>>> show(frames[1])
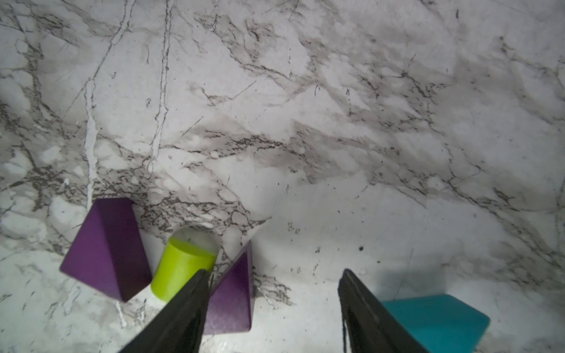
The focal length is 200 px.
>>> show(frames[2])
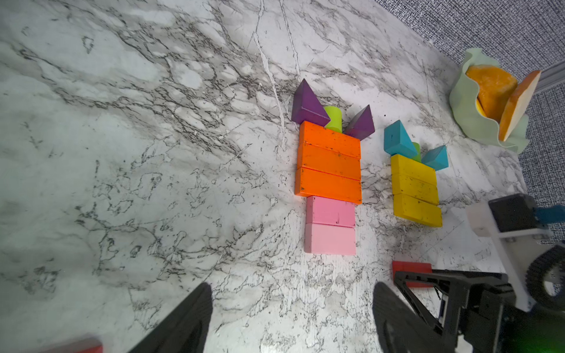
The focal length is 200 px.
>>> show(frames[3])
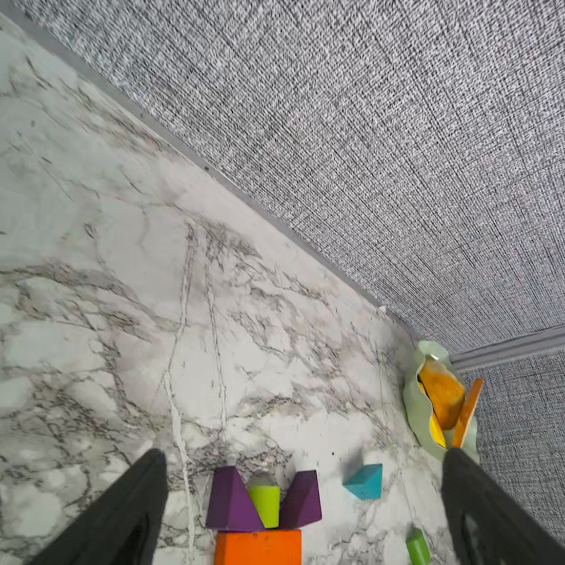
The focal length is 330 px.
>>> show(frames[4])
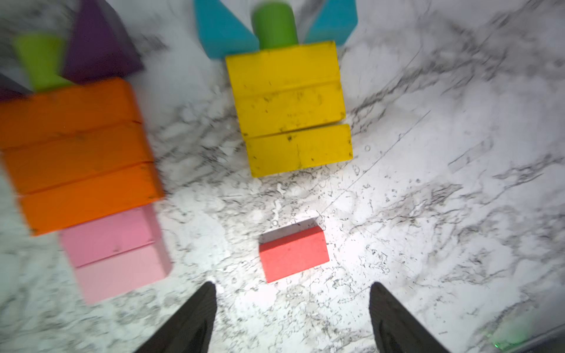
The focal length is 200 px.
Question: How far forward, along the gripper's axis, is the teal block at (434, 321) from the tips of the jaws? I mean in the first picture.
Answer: 0.8 centimeters

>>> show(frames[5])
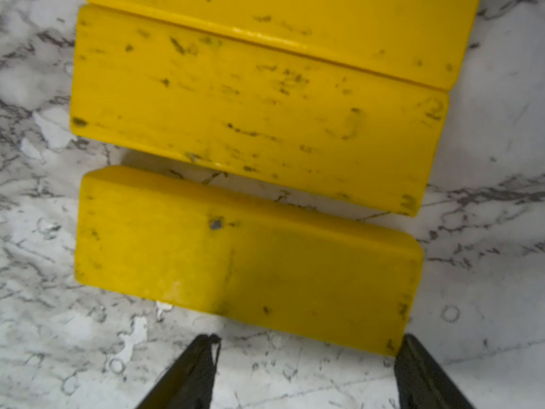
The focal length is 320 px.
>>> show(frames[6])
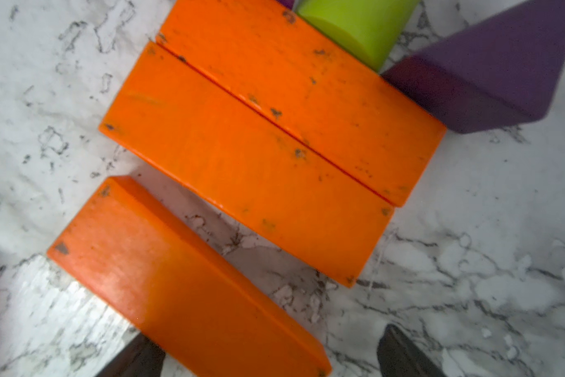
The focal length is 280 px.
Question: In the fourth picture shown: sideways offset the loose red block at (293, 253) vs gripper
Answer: 0.5 centimeters right

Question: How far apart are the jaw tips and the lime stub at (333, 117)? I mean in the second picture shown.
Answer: 21.6 centimeters

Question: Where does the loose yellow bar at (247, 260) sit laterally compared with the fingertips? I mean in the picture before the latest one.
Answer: 1.7 centimeters left

